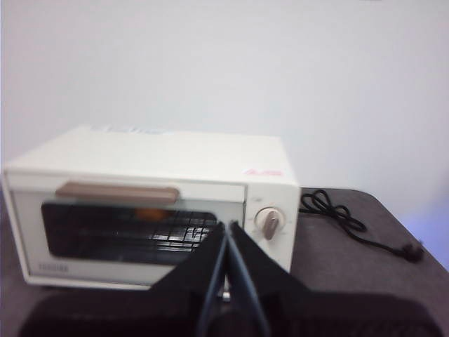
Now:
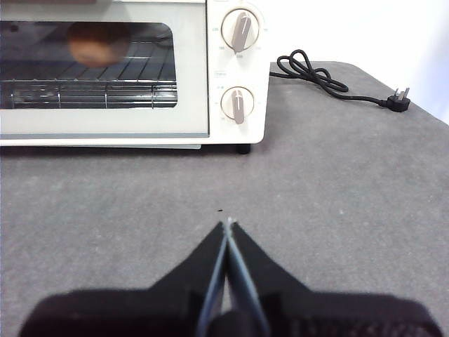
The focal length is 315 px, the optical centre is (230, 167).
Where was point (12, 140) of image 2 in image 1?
[76, 283]
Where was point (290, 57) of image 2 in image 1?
[313, 195]
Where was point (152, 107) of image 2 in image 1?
hidden
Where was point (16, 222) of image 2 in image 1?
out of view
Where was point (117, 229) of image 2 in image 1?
out of view
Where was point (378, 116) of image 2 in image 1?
[393, 267]
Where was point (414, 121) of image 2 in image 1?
[428, 277]
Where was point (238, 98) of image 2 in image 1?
hidden
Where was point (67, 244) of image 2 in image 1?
out of view
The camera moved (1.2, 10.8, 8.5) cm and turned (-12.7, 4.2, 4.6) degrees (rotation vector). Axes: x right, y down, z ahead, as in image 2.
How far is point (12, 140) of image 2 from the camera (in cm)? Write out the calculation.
Match in image 1: (76, 283)
Lens distortion: small
Corrected for the turn = (76, 283) rotated by (12.7, -4.2, -4.6) degrees = (63, 224)
Parallax in y = 224 - 140 = 84 px
Pixels from centre = 224 - 167 = 57 px
Depth = (focal length * move down - pixels from centre * move ahead) / parallax = (315 * 10.8 - 57 * 8.5) / 84 = (3402 - 484.5) / 84 = 2917.5 / 84 = 34.7 cm
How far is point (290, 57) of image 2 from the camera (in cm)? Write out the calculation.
Match in image 1: (313, 195)
Lens distortion: small
Corrected for the turn = (313, 195) rotated by (12.7, -4.2, -4.6) degrees = (288, 119)
Parallax in y = 119 - 57 = 62 px
Pixels from centre = 119 - 167 = -48 px
Depth = (focal length * move down - pixels from centre * move ahead) / parallax = (315 * 10.8 - (-48) * 8.5) / 62 = (3402 - (-408)) / 62 = 3810 / 62 = 61.5 cm
